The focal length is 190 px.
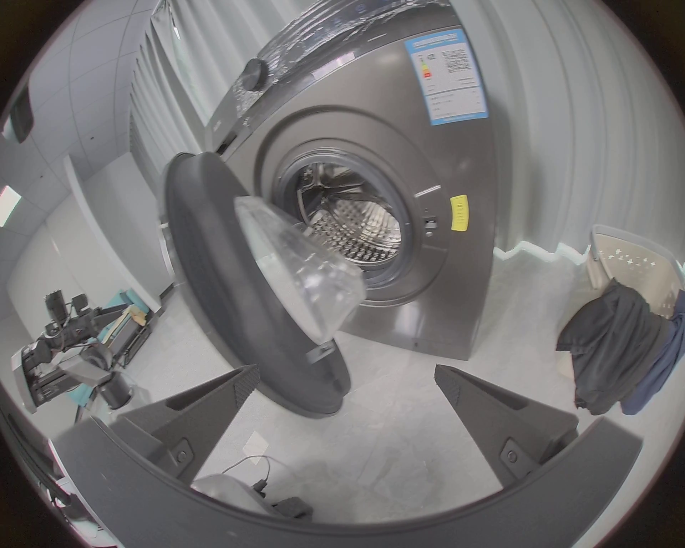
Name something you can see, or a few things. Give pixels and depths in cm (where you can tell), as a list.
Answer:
- open door (250, 285)
- clothes (617, 342)
- drum (349, 225): 71.4 cm

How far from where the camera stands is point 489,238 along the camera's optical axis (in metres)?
0.227

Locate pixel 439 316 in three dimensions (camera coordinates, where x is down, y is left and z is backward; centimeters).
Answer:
(10.0, -22.3, -39.3)

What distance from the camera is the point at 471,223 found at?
0.753ft

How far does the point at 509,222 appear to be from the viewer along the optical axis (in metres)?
0.599

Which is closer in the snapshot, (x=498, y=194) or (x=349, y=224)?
(x=498, y=194)

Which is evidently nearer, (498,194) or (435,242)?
(498,194)

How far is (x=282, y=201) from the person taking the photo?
0.399m

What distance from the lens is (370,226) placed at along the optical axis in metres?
0.664

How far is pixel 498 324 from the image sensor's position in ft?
1.678

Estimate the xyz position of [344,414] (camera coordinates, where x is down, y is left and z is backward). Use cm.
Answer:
(44.1, -0.5, -49.9)

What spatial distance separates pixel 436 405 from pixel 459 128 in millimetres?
617

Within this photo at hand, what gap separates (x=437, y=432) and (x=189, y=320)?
2.003 meters

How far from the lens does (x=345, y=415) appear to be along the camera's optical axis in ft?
1.628

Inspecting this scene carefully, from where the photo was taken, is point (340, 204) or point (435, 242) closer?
point (435, 242)

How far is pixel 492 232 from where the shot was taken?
0.220m

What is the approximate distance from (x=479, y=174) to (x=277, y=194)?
38.4 cm

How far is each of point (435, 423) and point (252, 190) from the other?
0.779 m
